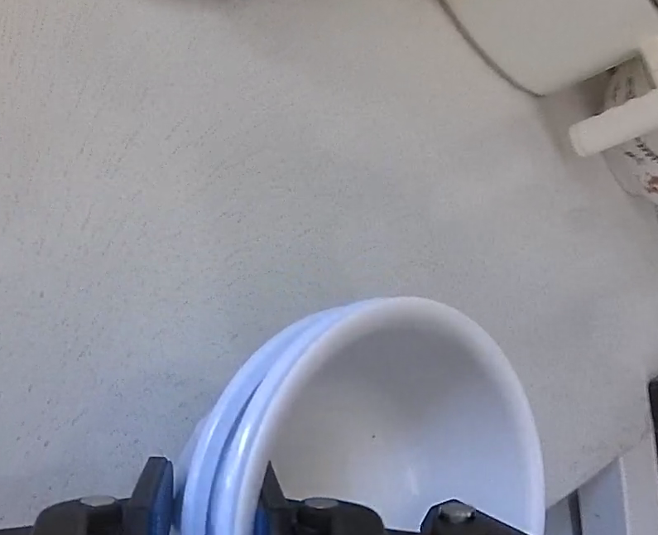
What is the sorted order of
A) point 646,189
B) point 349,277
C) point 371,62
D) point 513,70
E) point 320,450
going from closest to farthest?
point 320,450, point 349,277, point 371,62, point 513,70, point 646,189

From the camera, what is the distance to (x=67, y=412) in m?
0.182

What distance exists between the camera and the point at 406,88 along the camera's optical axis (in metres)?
0.342

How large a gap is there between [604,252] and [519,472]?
12.51 inches

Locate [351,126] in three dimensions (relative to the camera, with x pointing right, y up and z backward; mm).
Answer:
(12, 70, -302)

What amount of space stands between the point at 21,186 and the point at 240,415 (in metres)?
0.124

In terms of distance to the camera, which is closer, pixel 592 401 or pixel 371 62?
pixel 371 62

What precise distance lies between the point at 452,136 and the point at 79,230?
0.230 metres

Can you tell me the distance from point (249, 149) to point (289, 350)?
140mm

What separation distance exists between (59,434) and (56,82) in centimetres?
13.1

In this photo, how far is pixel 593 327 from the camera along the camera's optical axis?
1.341 feet

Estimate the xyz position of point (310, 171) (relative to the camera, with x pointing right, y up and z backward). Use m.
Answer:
(-0.007, 0.043, -0.277)

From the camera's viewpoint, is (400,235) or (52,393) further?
(400,235)

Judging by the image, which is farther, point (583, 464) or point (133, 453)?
point (583, 464)

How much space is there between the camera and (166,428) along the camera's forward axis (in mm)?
203

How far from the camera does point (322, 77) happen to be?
0.301 meters

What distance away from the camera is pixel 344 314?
0.486ft

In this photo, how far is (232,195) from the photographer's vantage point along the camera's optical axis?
24.7 centimetres

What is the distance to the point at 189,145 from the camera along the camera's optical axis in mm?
241

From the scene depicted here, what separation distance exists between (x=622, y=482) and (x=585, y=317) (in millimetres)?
126

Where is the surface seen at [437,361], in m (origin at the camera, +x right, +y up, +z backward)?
(0.033, -0.027, -0.181)

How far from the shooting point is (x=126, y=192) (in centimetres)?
21.8

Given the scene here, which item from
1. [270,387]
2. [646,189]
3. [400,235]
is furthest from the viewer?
[646,189]
